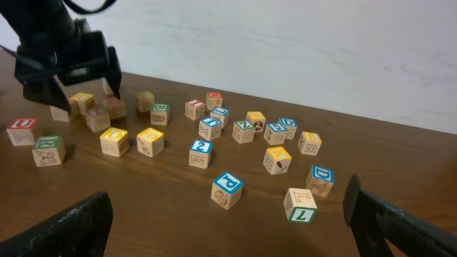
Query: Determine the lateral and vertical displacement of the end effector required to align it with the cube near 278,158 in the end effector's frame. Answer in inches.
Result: Right 3.1 in, down 4.8 in.
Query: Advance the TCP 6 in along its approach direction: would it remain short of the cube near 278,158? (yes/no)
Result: Yes.
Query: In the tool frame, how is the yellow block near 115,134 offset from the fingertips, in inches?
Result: Left 6.7 in, down 3.3 in, forward 9.4 in.
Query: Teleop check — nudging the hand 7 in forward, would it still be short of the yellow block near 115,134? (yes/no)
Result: Yes.
